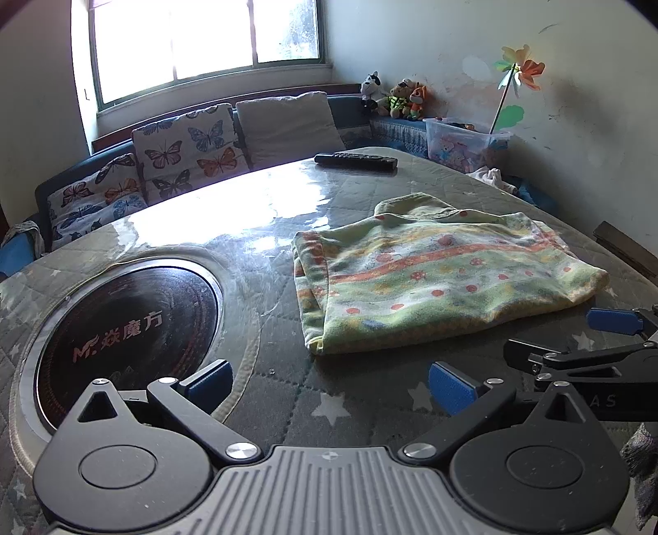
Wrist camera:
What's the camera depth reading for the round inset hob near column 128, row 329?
About 0.8 feet
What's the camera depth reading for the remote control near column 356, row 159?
About 1.8 feet
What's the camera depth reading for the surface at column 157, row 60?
About 5.5 feet
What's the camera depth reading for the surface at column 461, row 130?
About 4.2 feet
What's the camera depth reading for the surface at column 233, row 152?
About 5.1 feet
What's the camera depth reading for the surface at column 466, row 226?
About 1.0 feet
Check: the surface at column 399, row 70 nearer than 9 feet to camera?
Yep
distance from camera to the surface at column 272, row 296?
About 0.9 feet
